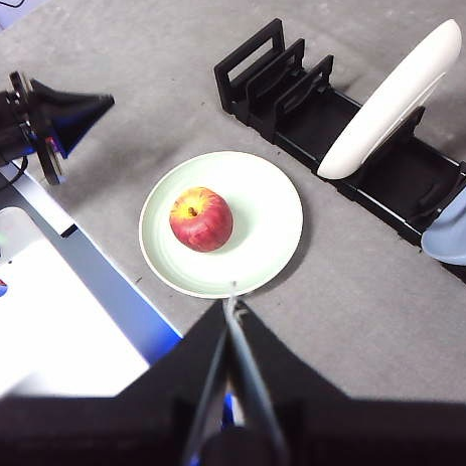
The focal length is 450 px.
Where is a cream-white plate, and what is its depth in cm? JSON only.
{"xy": [261, 196], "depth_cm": 57.5}
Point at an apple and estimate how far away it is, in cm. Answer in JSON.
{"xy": [200, 219], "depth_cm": 50.3}
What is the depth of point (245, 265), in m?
0.534
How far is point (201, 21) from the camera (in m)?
0.750
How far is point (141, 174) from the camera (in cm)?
62.1
